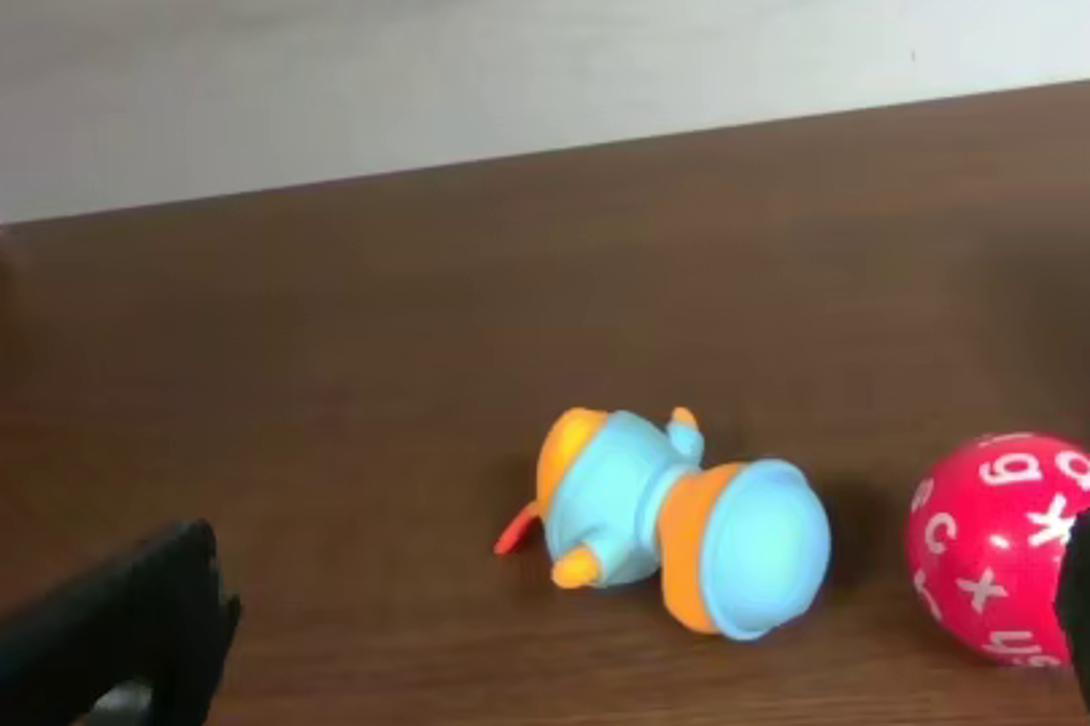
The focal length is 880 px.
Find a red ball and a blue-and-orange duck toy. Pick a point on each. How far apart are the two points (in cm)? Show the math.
Red ball: pixel (1002, 500), depth ≈ 23.7 cm
Blue-and-orange duck toy: pixel (640, 514), depth ≈ 28.1 cm
Gap across the image ≈ 10.0 cm
Depth gap = 28.1 - 23.7 = 4.4 cm
Distance = √(gap across the image² + depth gap²) = √(10.0² + 4.4²) = 10.9 cm
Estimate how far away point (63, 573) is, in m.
0.341
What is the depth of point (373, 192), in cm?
61.4
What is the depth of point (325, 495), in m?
0.358
